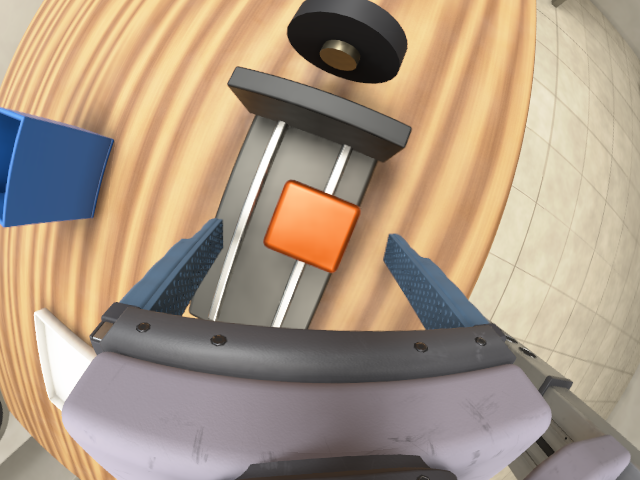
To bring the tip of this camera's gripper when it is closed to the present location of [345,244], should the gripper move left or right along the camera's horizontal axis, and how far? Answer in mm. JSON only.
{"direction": "right", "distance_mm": 28}

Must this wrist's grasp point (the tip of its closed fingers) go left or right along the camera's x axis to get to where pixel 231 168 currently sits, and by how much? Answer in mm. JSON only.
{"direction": "left", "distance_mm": 74}

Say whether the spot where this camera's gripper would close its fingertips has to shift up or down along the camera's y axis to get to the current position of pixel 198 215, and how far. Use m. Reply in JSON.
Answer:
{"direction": "up", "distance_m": 0.025}

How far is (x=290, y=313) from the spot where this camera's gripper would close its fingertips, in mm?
78

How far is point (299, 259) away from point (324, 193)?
1.85 inches

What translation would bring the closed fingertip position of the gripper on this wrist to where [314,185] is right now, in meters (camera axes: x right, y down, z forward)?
(0.006, -0.047, 0.021)

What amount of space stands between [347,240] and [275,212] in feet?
0.168

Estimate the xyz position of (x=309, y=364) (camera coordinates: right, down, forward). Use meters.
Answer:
(-0.003, 0.032, 0.064)

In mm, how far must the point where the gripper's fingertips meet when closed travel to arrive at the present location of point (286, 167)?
68

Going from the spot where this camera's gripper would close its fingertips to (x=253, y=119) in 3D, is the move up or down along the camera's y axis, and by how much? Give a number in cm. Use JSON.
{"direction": "up", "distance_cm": 11.0}

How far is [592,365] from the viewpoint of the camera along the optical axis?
117.6 centimetres

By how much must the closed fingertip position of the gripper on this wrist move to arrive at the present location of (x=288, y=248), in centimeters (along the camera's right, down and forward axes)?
(-1.0, 0.5, -2.9)

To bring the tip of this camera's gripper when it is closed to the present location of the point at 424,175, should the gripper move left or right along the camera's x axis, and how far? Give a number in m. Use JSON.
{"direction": "right", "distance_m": 0.112}

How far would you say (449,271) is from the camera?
0.839ft

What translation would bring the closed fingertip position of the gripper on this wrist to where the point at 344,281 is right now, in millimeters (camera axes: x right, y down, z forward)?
(35, 40, 50)

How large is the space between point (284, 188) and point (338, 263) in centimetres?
6.2

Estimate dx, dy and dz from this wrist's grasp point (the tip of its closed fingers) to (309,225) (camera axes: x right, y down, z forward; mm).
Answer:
(4, -10, -31)

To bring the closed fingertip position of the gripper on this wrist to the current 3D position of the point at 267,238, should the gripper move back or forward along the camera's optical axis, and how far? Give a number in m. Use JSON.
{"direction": "back", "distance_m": 0.029}

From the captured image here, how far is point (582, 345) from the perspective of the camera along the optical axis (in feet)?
3.771

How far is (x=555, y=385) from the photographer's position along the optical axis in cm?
34.5
